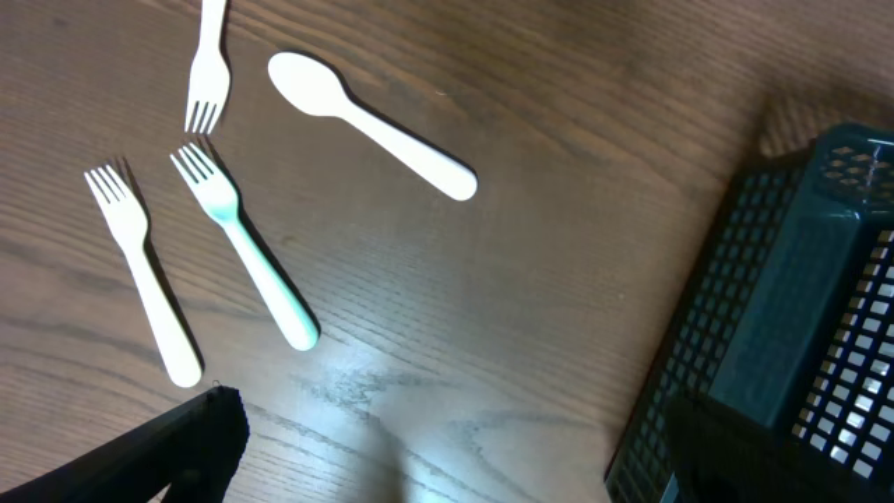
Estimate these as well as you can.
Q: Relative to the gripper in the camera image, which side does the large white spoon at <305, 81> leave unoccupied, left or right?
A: Right.
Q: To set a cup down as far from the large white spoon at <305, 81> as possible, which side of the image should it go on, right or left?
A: Right.
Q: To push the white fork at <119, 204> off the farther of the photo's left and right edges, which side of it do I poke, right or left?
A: Left.
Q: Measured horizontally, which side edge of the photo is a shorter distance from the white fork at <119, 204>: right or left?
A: Left.
